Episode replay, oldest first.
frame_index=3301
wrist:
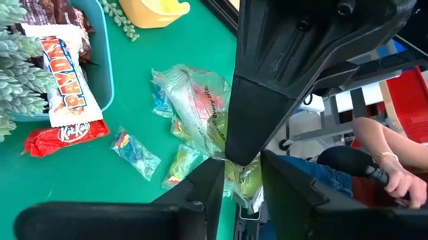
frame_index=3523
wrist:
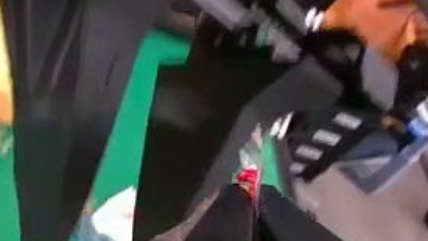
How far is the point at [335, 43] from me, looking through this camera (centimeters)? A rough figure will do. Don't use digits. seventeen centimetres
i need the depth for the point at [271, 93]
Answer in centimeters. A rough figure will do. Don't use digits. fifteen centimetres
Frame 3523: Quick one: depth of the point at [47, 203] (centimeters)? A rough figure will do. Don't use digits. eleven centimetres
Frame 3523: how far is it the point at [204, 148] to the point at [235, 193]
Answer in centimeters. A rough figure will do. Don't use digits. five centimetres
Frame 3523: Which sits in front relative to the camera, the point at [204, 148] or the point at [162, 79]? the point at [204, 148]
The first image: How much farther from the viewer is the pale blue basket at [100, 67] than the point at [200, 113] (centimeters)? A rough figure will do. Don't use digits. fifteen centimetres
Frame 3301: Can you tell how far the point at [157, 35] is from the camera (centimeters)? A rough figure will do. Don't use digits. thirty-eight centimetres
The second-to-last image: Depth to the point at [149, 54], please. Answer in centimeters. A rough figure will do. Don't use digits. thirty-six centimetres
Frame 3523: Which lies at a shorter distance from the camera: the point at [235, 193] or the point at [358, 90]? the point at [235, 193]
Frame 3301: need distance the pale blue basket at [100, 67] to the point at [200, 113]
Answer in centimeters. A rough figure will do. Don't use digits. twenty-one centimetres
